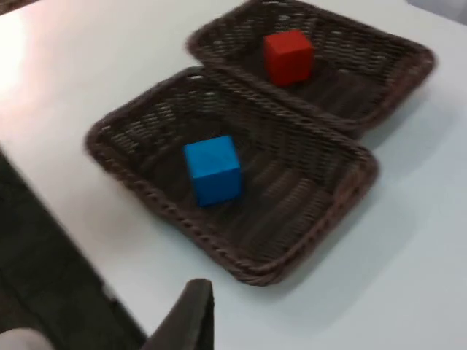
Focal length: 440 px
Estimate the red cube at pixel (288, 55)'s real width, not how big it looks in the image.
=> 6.8 cm
